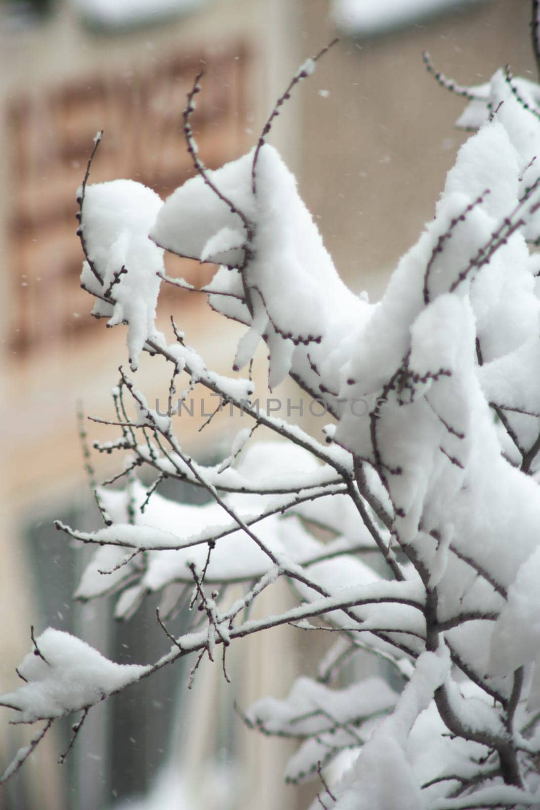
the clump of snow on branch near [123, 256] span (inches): 7.6
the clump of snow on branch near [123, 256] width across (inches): 3.2
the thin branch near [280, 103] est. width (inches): 0.2
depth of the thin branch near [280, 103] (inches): 36.4
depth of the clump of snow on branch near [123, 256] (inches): 42.1
